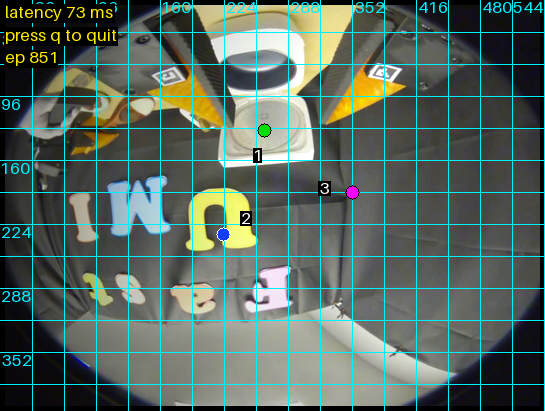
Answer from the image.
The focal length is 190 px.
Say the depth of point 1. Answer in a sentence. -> The range from the camera to point 1 is 47.6 cm.
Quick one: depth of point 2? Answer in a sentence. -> Along the camera's viewing axis, point 2 is 90.9 cm out.
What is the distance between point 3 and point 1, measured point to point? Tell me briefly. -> Straight-line distance, point 3 to point 1: 68.3 cm.
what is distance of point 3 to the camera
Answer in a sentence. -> Point 3 appears at a camera distance of 96.0 cm.
